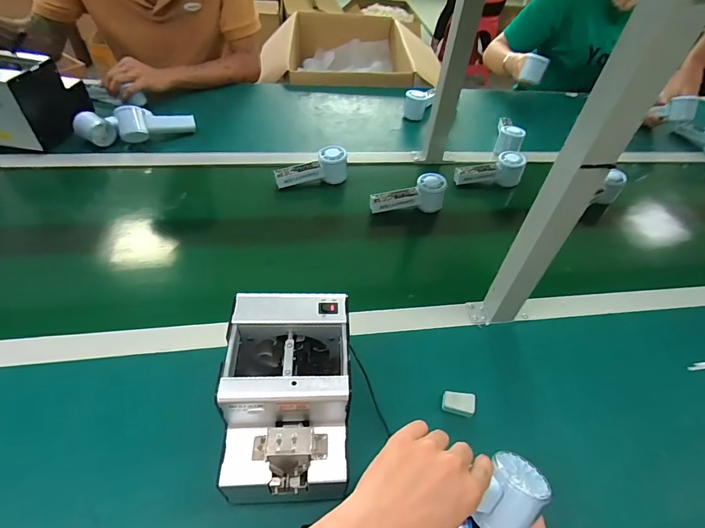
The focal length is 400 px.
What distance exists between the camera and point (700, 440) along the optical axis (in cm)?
54.1

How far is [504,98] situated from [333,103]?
1.704 feet

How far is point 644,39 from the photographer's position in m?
0.324

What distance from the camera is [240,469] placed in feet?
1.264

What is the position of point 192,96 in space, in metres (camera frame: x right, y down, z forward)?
(-0.411, -0.432, 1.035)

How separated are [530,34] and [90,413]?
4.623 feet

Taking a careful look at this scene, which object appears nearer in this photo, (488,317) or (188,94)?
(488,317)

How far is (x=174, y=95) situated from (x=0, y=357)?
0.724 metres

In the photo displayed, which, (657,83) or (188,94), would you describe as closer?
(657,83)

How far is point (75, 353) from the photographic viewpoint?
0.551 m

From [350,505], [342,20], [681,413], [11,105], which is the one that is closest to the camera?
[350,505]

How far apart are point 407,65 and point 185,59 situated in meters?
0.701

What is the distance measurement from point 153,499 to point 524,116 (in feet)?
3.963

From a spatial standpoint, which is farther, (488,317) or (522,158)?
(522,158)

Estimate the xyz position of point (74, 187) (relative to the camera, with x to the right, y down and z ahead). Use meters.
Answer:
(-0.629, -0.173, 0.920)

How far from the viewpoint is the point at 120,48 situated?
3.489 feet

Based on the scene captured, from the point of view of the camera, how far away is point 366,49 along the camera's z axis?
149.2 centimetres

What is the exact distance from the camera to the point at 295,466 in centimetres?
38.6

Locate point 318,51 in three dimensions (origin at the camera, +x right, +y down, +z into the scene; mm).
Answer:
(-124, -802, 1494)

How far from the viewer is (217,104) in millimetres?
1036

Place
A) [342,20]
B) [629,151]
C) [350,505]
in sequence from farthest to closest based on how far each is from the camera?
[342,20]
[629,151]
[350,505]

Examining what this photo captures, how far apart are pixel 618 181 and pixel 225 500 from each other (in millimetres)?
910

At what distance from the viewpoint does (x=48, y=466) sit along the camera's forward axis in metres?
0.448
